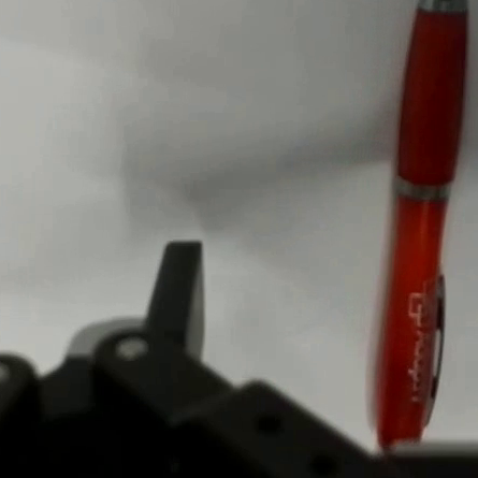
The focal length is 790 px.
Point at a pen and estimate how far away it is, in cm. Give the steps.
Location: (431, 106)
Edges: (394, 187), (448, 192)
Span in the image = √((448 − 394)² + (192 − 187)²) = 54 px
Real span ≈ 1.2 cm
Depth = focal length × real span ÷ span in the image = 790 × 1.2 ÷ 54 = 17.6 cm
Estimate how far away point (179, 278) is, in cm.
13.9
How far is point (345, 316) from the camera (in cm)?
19.9
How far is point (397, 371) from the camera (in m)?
0.193
